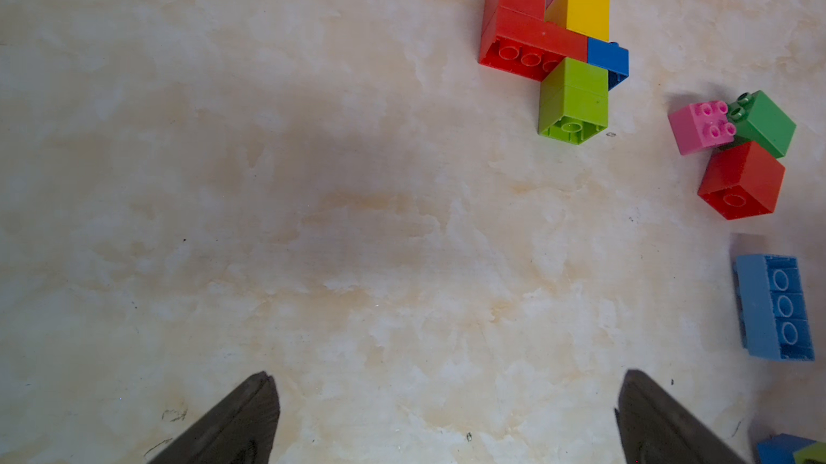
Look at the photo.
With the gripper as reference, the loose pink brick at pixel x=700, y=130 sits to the right.
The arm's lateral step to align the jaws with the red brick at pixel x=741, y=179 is 20.4 centimetres to the right.
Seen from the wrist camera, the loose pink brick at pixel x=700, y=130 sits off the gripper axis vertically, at 0.8 centimetres up.
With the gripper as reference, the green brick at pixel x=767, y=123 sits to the right.
